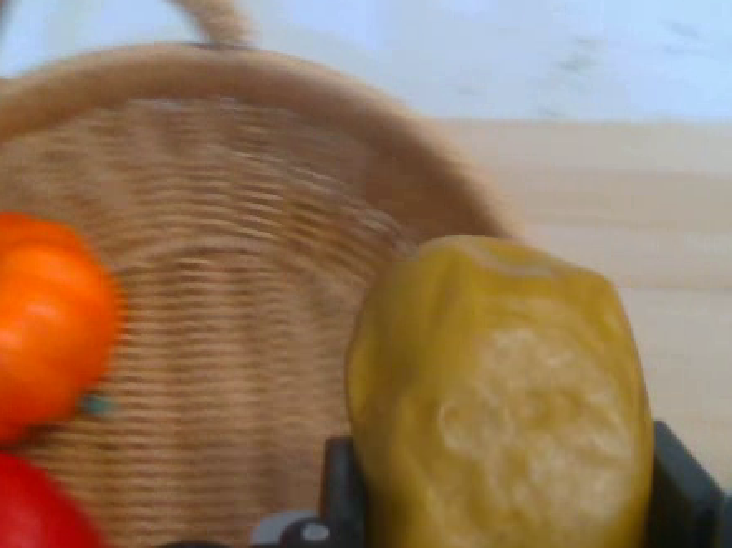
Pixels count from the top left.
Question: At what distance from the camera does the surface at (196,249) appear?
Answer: Somewhere near 36.9 centimeters.

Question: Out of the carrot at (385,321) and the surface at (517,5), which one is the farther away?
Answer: No carrot in view, so I can't say.

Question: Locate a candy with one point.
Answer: I can't see the candy here.

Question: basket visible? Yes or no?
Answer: Yes

